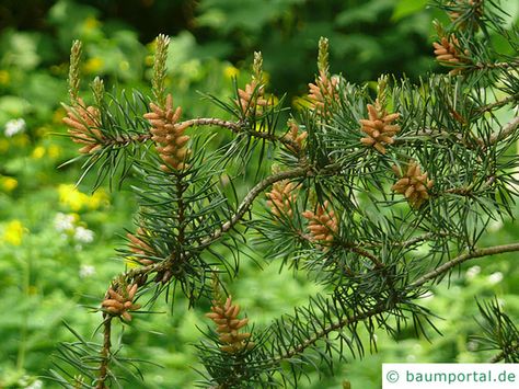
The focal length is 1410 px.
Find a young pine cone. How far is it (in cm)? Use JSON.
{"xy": [169, 135], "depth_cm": 65.8}
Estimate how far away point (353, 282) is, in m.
0.742
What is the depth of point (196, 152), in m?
0.695
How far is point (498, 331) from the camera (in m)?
0.796
